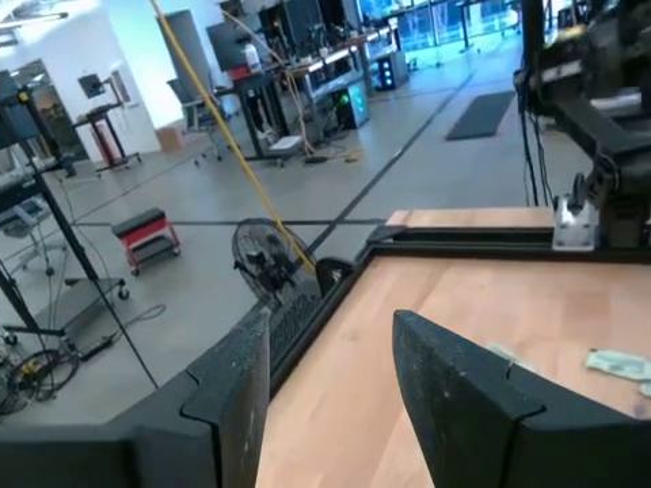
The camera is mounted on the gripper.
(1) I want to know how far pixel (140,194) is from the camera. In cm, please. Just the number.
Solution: 481.4
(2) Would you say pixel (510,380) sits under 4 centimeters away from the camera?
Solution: No
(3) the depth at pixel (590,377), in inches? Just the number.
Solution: 18.7
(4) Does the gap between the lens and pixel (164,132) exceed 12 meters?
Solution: No
